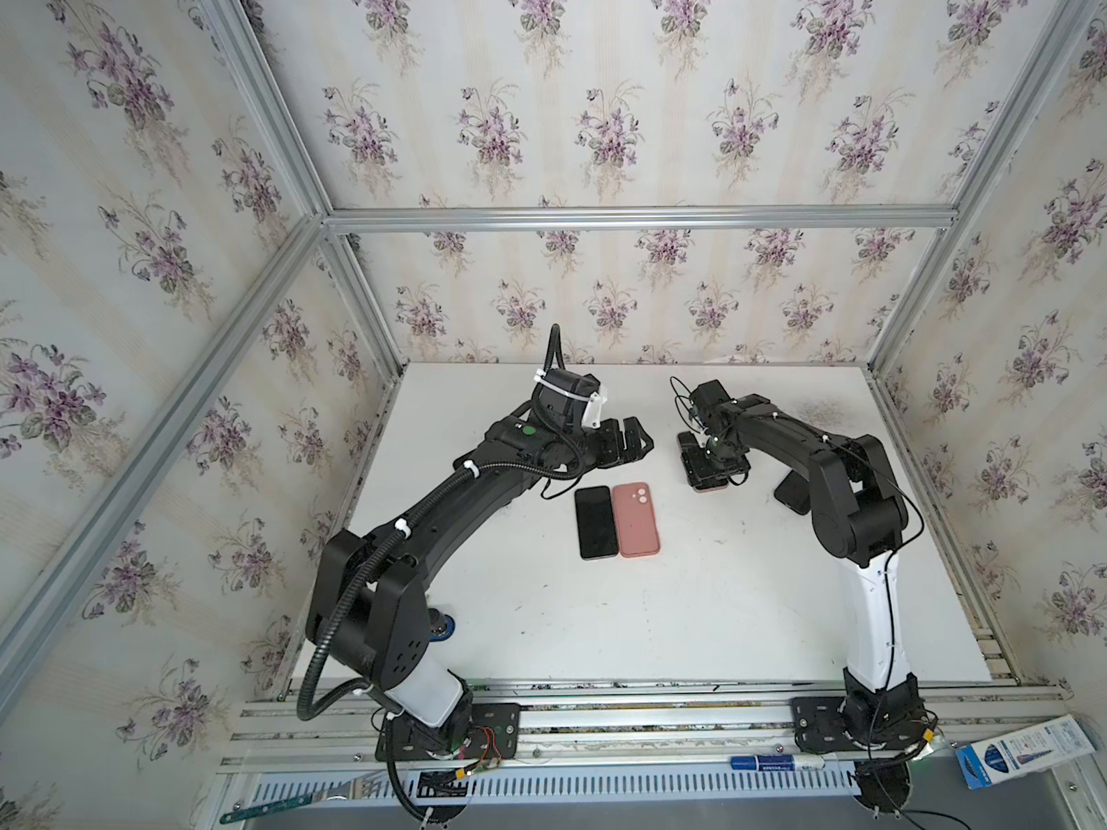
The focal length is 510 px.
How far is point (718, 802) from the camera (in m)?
0.697
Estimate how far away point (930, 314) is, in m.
1.108
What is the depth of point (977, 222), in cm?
97.2
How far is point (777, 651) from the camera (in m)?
0.839
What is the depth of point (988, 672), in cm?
81.3
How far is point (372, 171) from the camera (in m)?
0.964
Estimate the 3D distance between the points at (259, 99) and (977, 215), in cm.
125.1
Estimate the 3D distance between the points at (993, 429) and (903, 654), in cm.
50.3
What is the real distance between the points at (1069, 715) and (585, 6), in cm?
129.4
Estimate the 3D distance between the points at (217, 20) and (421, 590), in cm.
85.4
